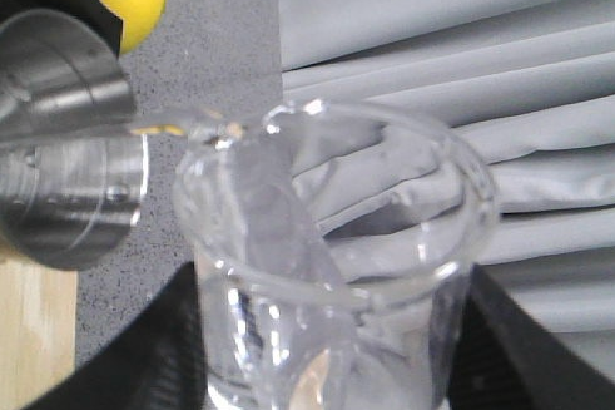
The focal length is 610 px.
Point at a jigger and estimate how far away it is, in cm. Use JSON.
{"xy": [56, 201], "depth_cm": 12.6}
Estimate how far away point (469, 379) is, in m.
0.100
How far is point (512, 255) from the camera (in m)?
0.543
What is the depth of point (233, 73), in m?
0.566
